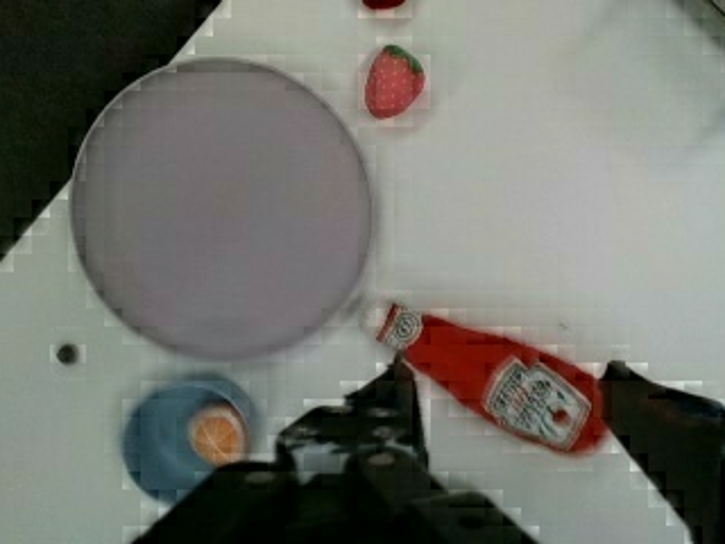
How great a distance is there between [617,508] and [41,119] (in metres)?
1.248

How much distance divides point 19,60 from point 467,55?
3.609 feet

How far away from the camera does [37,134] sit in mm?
1377

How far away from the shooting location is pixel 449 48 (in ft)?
1.961

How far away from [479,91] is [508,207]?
0.102m

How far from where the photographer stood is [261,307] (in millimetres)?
591

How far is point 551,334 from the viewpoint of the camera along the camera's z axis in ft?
1.955

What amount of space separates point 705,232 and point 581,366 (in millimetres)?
159

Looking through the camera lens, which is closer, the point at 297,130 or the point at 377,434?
the point at 377,434

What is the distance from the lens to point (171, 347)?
590 millimetres

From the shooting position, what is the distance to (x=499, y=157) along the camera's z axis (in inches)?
23.53

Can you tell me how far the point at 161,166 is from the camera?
1.912ft

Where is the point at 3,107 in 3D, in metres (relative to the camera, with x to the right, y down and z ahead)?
(-0.694, -0.318, 1.372)

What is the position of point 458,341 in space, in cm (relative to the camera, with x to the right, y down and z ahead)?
(7.8, 5.7, 57.0)

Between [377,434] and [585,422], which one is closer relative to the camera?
[377,434]

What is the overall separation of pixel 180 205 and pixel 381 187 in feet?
0.554

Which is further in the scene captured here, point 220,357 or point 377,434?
point 220,357

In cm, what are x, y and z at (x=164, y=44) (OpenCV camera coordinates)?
(-38.7, -44.4, 137.7)

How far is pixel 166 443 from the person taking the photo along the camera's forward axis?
58.0 cm

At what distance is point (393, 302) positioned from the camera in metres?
0.590

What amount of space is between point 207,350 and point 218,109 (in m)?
0.201
